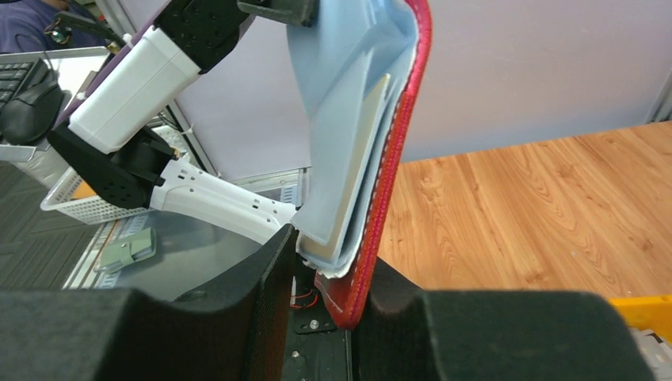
Q: What is the depth value of pixel (x=393, y=120) in cm? Roughly is fine. Reply in plain English.
A: The z-distance from the camera to pixel (x=393, y=120) is 8 centimeters.
Q: Work out how far pixel (x=349, y=125) is from the camera's viewpoint. (in cm) Roughly is fine. Reply in plain English.
A: Measured from the camera, pixel (x=349, y=125) is 9 centimeters away.
Q: For this image, is the camera closer to pixel (x=59, y=286) or not, when compared with pixel (x=28, y=198)?
A: yes
Q: From this vantage point, how far off is pixel (x=220, y=156) in cm? Roughly is fine. Reply in plain English.
A: Pixel (x=220, y=156) lies at roughly 80 centimeters from the camera.
Q: Tell me how far it is between pixel (x=220, y=156) and pixel (x=292, y=166). (in cm) Roughly is fine. Reply in plain English.
A: As the crow flies, pixel (x=220, y=156) to pixel (x=292, y=166) is 17 centimeters.
Q: Tell me the distance between the camera and pixel (x=292, y=166). (in cm) Roughly is fine. Reply in plain English.
A: Pixel (x=292, y=166) has a depth from the camera of 82 centimeters.
Q: What's the distance to pixel (x=411, y=40) from the camera position in cm? Roughly is fine. Reply in plain English.
A: Pixel (x=411, y=40) has a depth from the camera of 8 centimeters.
